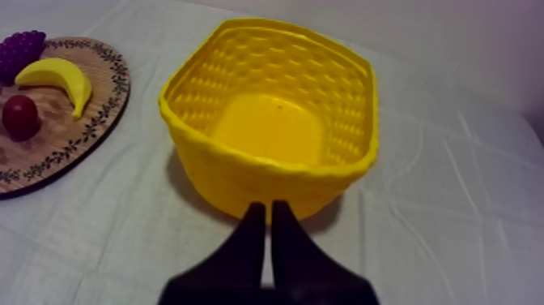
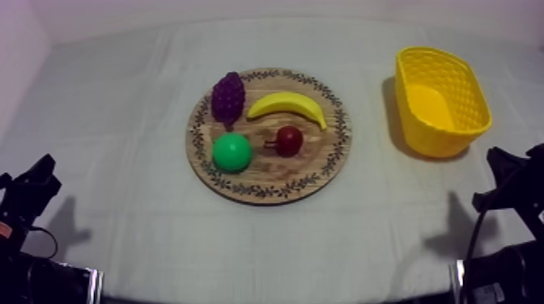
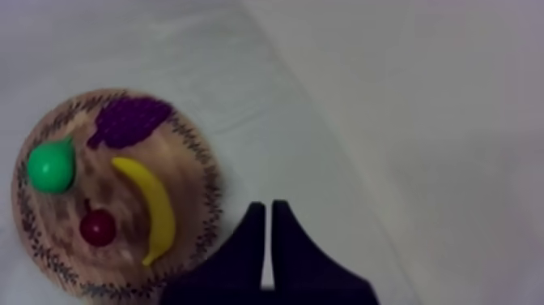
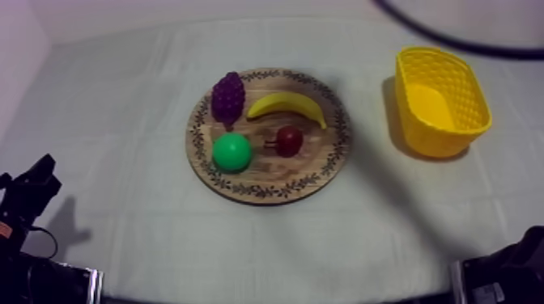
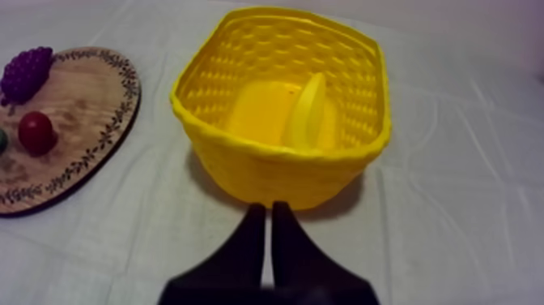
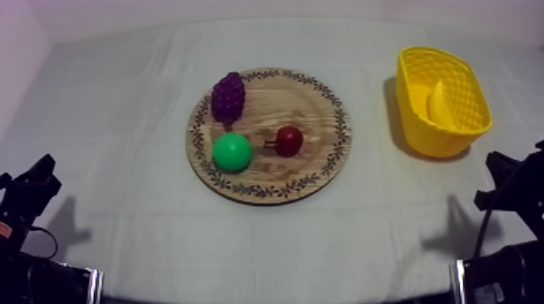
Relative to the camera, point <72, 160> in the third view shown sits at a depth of 13.6 inches.
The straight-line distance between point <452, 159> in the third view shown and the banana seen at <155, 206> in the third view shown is 16.8 inches.
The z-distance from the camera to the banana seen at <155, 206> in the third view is 14.4 inches.
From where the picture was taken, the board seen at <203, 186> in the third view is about 16.7 inches away.
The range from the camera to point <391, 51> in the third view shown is 17.5 inches.
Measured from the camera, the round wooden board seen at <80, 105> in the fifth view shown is 13.9 inches away.
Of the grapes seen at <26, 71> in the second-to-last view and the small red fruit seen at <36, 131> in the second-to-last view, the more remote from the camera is the grapes.
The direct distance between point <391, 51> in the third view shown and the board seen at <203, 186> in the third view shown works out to 13.5 inches.
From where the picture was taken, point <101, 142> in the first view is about 12.0 inches away.
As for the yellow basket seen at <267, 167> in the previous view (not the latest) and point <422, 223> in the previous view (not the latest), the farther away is point <422, 223> in the previous view (not the latest).
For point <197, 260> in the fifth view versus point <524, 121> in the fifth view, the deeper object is point <524, 121> in the fifth view.
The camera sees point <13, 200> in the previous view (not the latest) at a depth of 9.9 inches.
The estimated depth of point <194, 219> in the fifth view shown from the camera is 11.0 inches.
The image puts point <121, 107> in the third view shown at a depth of 14.5 inches.
